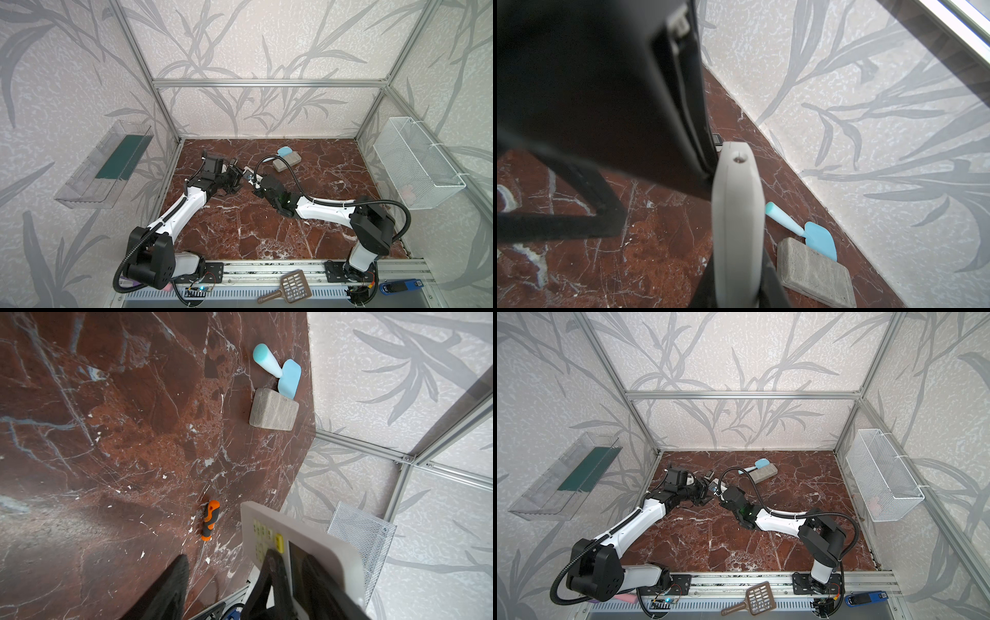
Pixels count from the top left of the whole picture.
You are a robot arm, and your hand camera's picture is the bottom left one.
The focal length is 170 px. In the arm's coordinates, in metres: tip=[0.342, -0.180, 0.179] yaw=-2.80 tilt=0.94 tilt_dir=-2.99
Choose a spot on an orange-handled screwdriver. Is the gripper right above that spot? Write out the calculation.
Orange-handled screwdriver: at (210, 520)
Going straight down, the gripper lands at: (110, 458)
Gap right in the picture ≈ 0.090 m
Gap up in the picture ≈ -0.166 m
Picture right, in the arm's axes = (cos(yaw), sin(yaw)) = (cos(-2.80), sin(-2.80)) = (-0.942, -0.335)
Picture up, in the arm's axes = (-sin(yaw), cos(yaw)) = (0.335, -0.942)
Move = gap right * picture right + gap up * picture up = 0.090 * (-0.942, -0.335) + (-0.166) * (0.335, -0.942) = (-0.140, 0.126) m
Target = tip + move = (0.342, -0.180) + (-0.140, 0.126) = (0.202, -0.054) m
Distance to move = sqrt((-0.140)^2 + 0.126^2) = 0.188 m
Lined up (within 0.02 m)? 0.188 >= 0.02, so no
